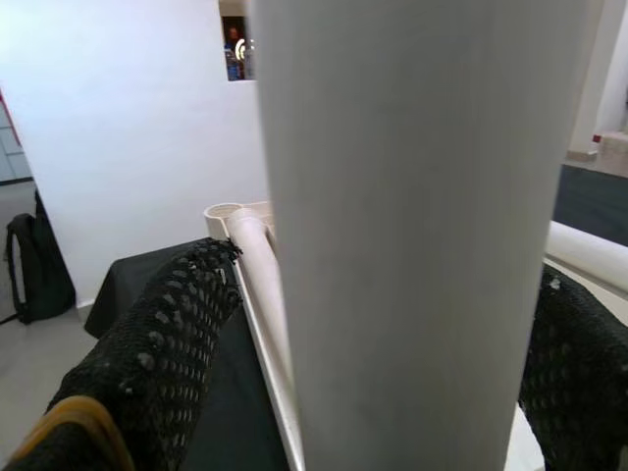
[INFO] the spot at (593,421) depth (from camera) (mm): 61
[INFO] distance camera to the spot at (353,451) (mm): 65
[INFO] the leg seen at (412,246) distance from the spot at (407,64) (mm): 23
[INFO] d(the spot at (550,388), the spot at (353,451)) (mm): 36
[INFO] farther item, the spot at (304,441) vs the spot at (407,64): spot at (304,441)
